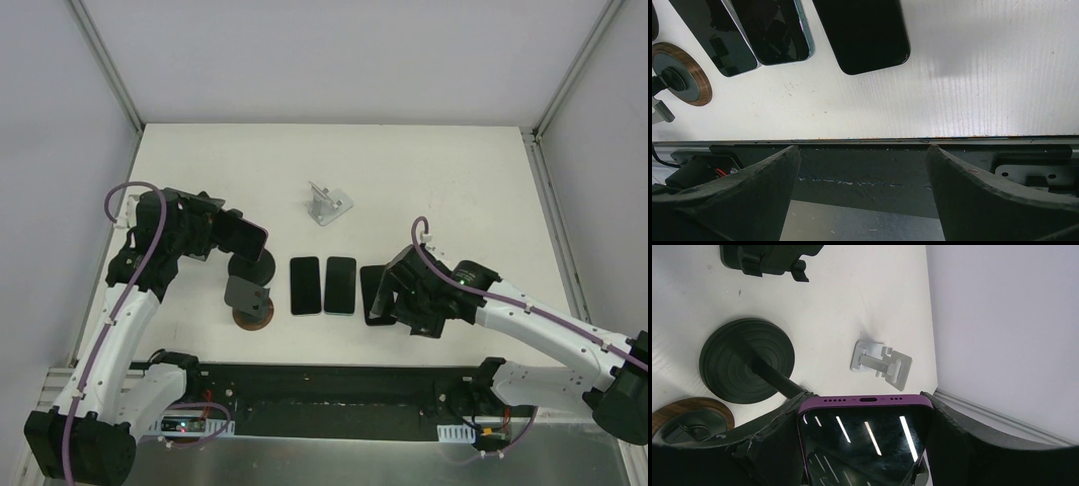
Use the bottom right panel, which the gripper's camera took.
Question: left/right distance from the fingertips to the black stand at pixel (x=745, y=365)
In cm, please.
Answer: I'd say 14.8 centimetres left.

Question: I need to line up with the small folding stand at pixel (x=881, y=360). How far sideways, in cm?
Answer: Probably 2.5 centimetres right.

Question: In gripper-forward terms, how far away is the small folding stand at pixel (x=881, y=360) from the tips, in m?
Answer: The small folding stand at pixel (x=881, y=360) is 0.195 metres ahead.

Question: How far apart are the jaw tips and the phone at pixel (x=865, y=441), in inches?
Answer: Around 1.8 inches, I'd say.

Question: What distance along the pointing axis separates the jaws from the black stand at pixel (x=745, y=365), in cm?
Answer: 8.9 centimetres or so.

